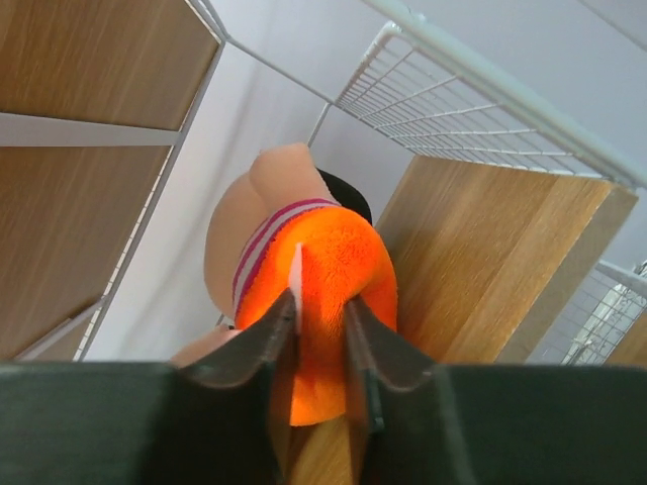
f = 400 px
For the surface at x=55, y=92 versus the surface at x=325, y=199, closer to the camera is the surface at x=55, y=92.
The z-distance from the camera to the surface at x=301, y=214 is 14 cm.
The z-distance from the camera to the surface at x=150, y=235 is 36 cm.
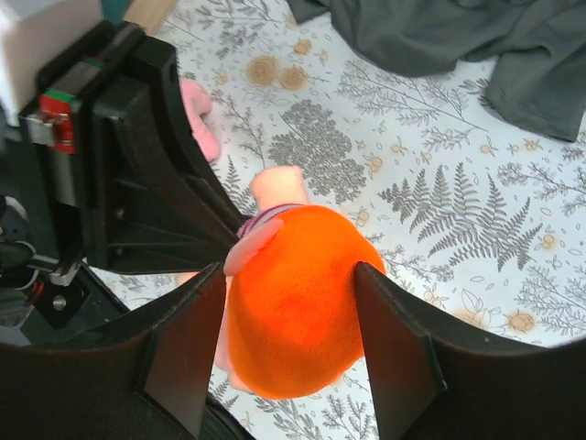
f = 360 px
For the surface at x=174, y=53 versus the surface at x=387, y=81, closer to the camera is the surface at x=174, y=53.
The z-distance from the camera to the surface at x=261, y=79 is 43 cm.
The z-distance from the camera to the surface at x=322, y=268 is 14 cm.
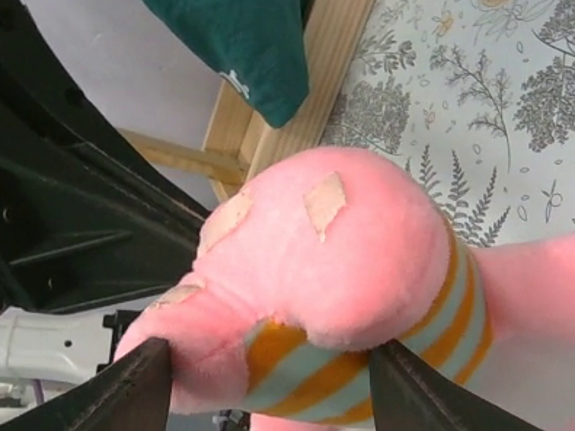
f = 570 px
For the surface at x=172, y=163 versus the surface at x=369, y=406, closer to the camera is the surface at x=369, y=406.
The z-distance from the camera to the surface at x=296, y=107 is 49 cm.
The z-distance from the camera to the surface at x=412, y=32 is 44 cm.
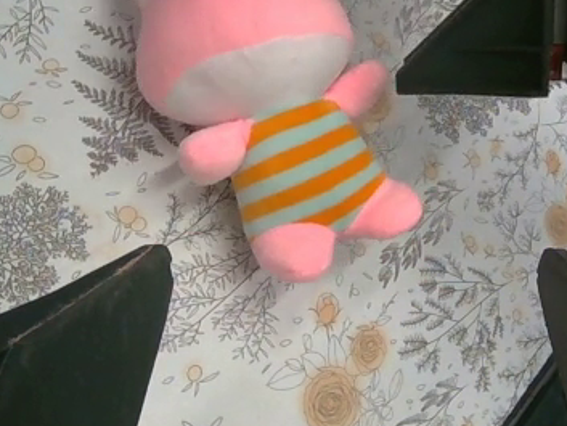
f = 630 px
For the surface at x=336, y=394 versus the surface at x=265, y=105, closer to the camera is the surface at x=265, y=105.
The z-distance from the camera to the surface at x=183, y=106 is 33 cm.
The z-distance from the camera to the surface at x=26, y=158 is 34 cm.
